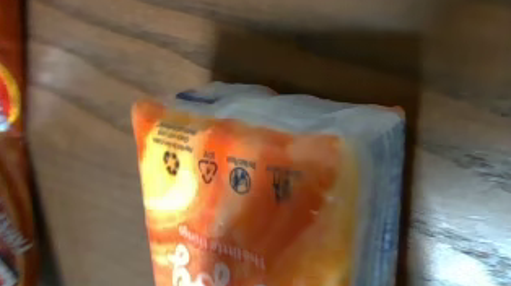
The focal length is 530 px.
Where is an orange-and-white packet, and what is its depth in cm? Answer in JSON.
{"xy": [270, 168], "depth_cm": 9.0}
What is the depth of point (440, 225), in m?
0.108
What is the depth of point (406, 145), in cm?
10.5
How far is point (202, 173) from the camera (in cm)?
9.8
